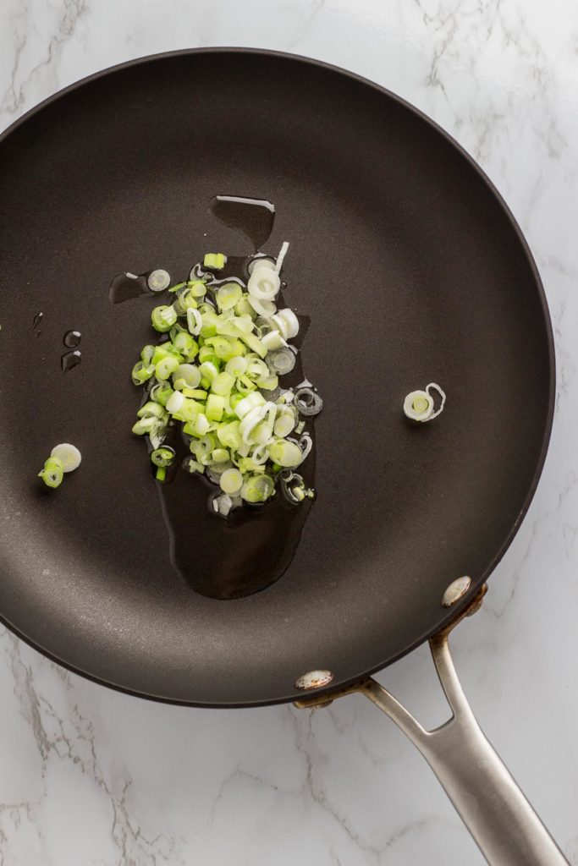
Q: How far is point (x=110, y=201) to the chopped green onion at (x=228, y=385)? Answer in a sentence.
A: The chopped green onion at (x=228, y=385) lies at a distance from point (x=110, y=201) of about 4.0 inches.
Q: Roughly how far is point (x=515, y=389) from point (x=173, y=634) in the actual scene? Answer in a sentence.
A: Point (x=515, y=389) and point (x=173, y=634) are 7.3 inches apart.
Q: Could you estimate how far the chopped green onion at (x=228, y=385) is from the camera? Answer in a sentence.
A: The chopped green onion at (x=228, y=385) sits 19.6 inches from the camera.
